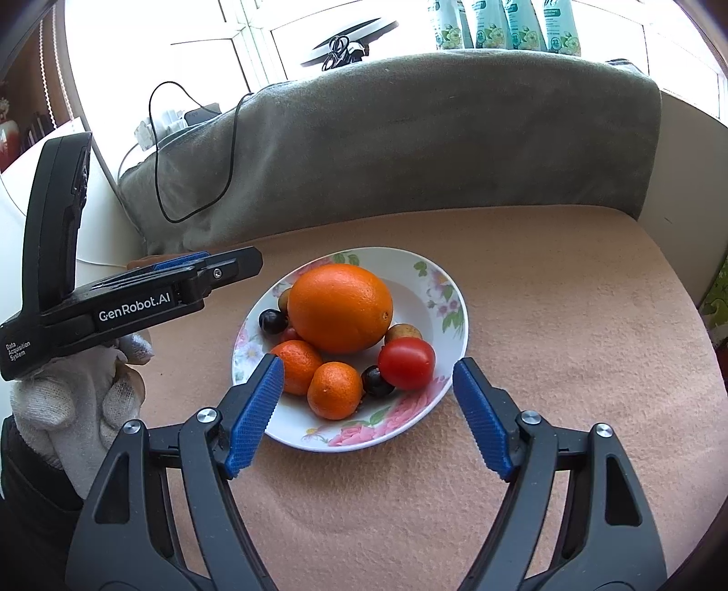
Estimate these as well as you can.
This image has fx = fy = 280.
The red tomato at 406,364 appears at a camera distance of 15 cm.
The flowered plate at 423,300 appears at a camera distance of 21 cm.
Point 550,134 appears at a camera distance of 20 cm.
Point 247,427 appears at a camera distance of 7 cm.
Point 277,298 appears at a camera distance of 25 cm.
